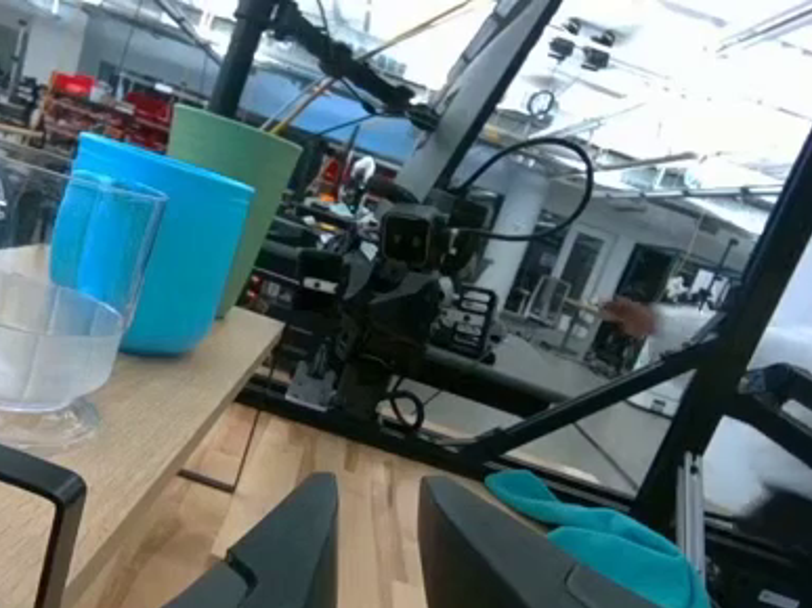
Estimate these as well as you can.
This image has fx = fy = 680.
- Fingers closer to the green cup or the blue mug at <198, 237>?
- The blue mug
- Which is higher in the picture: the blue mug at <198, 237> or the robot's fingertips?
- The blue mug at <198, 237>
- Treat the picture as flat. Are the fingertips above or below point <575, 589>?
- Above
